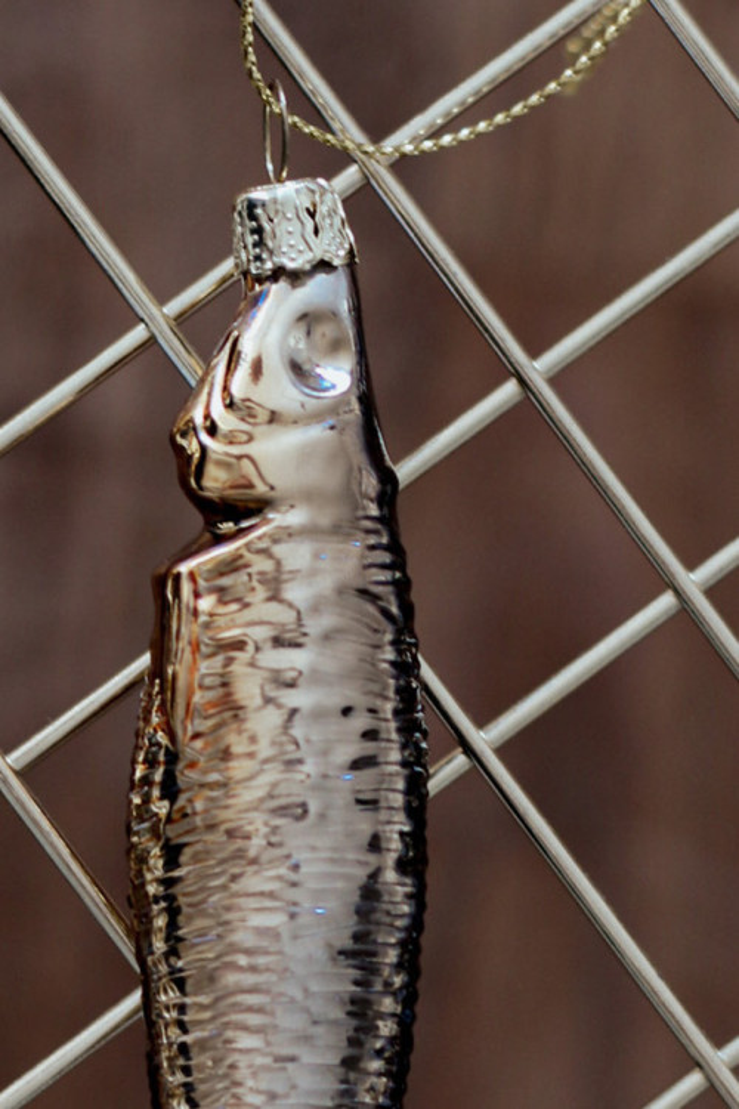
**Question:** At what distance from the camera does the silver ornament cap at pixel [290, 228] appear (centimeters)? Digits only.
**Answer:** 24.2

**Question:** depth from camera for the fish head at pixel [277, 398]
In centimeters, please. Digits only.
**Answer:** 23.9

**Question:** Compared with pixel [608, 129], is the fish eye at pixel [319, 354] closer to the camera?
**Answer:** yes

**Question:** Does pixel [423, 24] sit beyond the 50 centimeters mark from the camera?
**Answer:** no

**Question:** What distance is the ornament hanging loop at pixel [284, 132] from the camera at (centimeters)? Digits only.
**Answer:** 25.2

